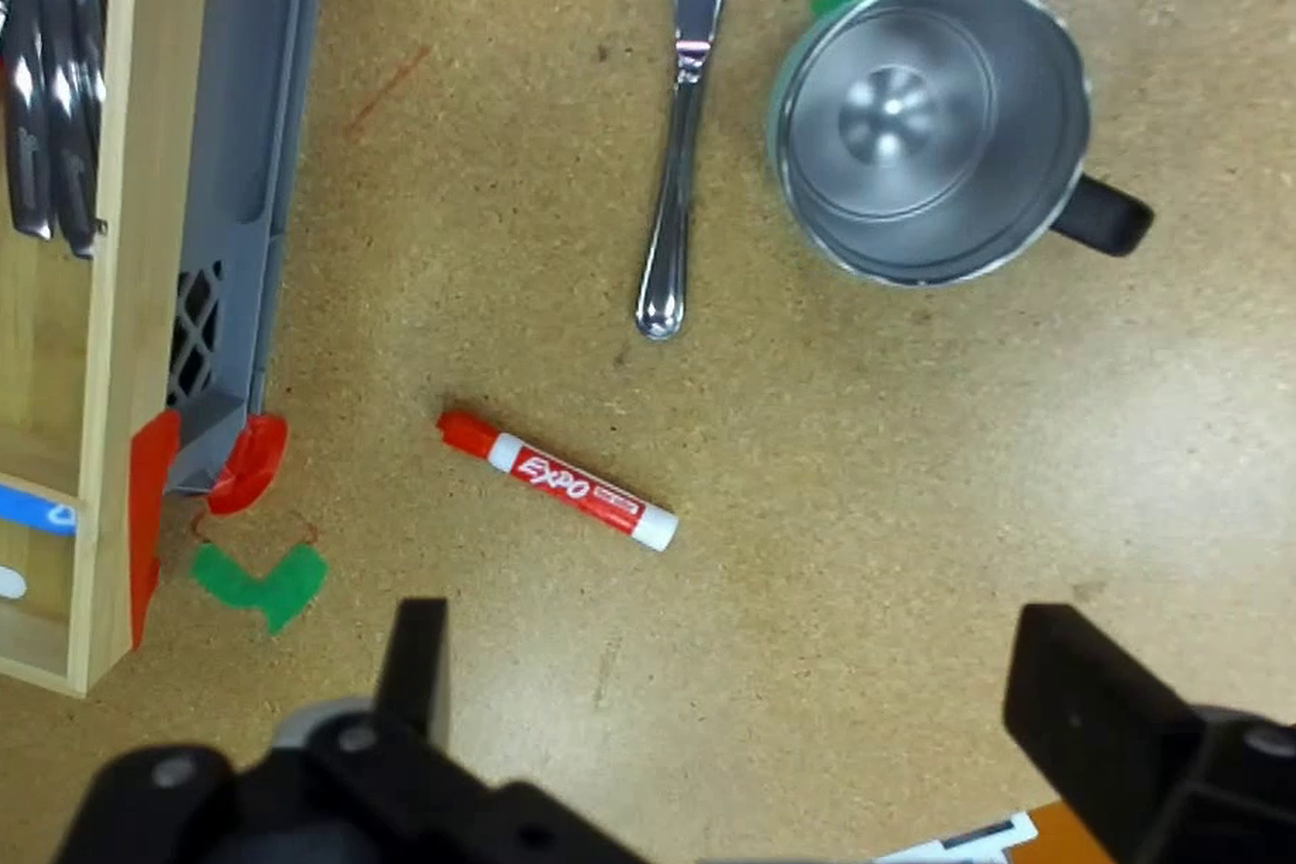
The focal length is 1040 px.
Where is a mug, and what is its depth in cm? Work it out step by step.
Pixel: (1028, 164)
Endpoints: (775, 164), (1091, 110)
Apparent size = sqrt((1091 - 775)^2 + (164 - 110)^2) = 321 px
Physical size ≈ 10.9 cm
Distance from the camera = focal length * physical size / apparent size = 1040 * 10.9 / 321 = 35.3 cm
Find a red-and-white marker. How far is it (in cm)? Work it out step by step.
Pixel: (563, 479)
Endpoints: (437, 419), (673, 537)
Apparent size = sqrt((673 - 437)^2 + (537 - 419)^2) = 264 px
Physical size ≈ 12.6 cm
Distance from the camera = focal length * physical size / apparent size = 1040 * 12.6 / 264 = 49.6 cm
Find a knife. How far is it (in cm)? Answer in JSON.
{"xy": [679, 192], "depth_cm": 43.2}
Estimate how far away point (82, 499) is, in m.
0.372
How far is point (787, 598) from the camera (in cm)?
51.6
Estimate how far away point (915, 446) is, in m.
0.464
